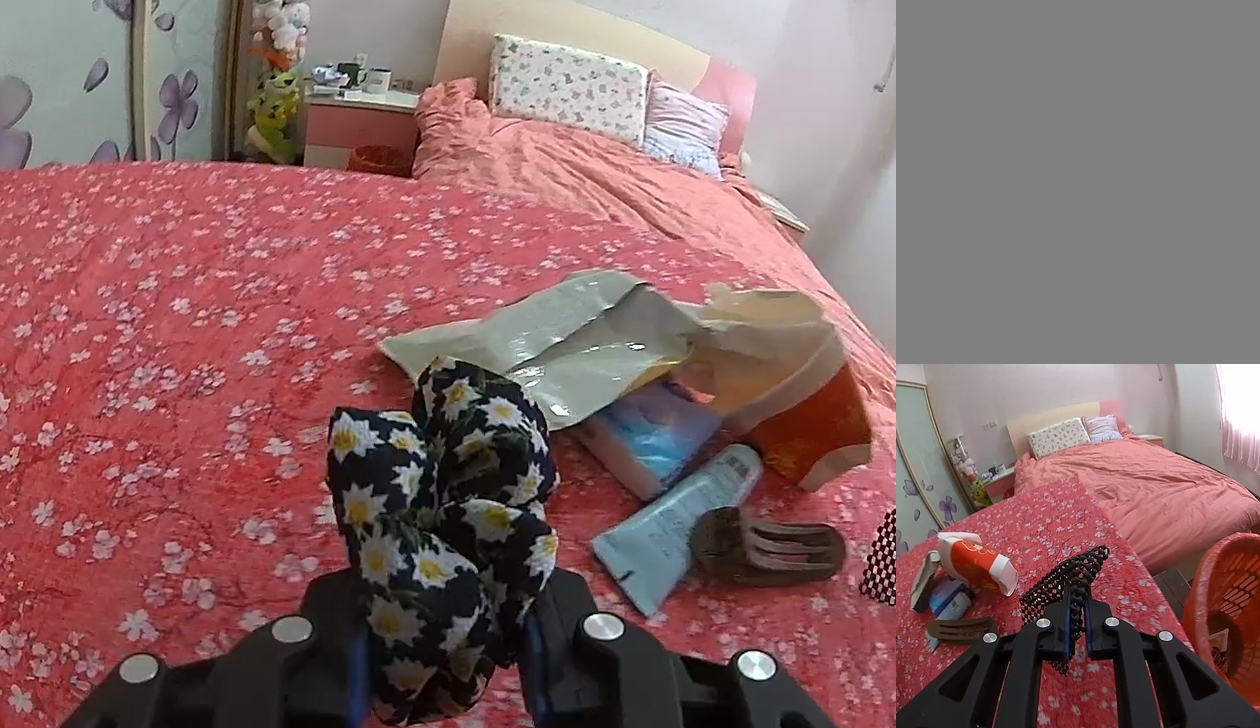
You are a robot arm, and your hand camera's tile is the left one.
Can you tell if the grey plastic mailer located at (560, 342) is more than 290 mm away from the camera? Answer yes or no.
no

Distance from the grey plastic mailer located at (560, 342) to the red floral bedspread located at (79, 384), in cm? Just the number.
22.2

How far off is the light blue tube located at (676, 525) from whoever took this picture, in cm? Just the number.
18.7

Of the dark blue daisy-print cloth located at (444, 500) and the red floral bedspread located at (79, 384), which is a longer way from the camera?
red floral bedspread

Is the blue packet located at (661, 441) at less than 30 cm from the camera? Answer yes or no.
yes

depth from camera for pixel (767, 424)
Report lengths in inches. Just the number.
8.8

